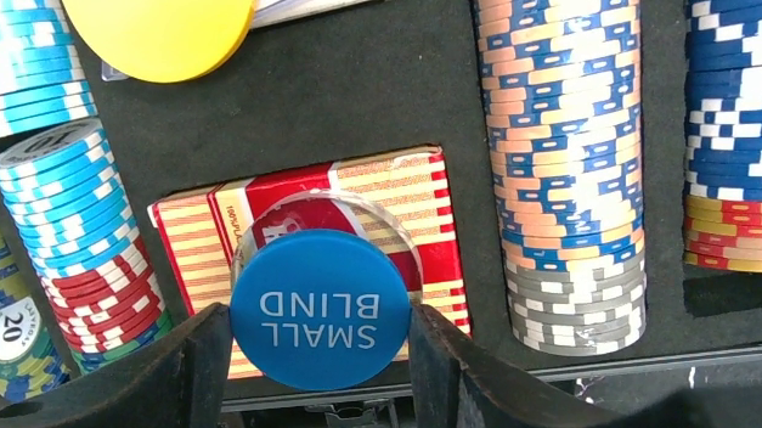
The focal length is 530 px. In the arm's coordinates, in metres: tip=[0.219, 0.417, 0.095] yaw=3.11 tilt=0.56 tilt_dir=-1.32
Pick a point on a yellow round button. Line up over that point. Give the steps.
Yellow round button: pixel (159, 10)
Going straight down, the gripper lands at: (317, 315)
Offset right in the picture ≈ -0.037 m
Offset up in the picture ≈ 0.080 m
Picture right, in the arm's axes = (cos(yaw), sin(yaw)) = (cos(3.11), sin(3.11)) = (-1.000, 0.032)
Picture up, in the arm's axes = (-sin(yaw), cos(yaw)) = (-0.032, -1.000)
Move = offset right * picture right + offset up * picture up = -0.037 * (-1.000, 0.032) + 0.080 * (-0.032, -1.000) = (0.034, -0.081) m
Goal = tip + move = (0.219, 0.417) + (0.034, -0.081) = (0.253, 0.336) m
Length of the move = sqrt(0.034^2 + (-0.081)^2) = 0.088 m
Already lined up (within 0.02 m)? 0.088 >= 0.02, so no
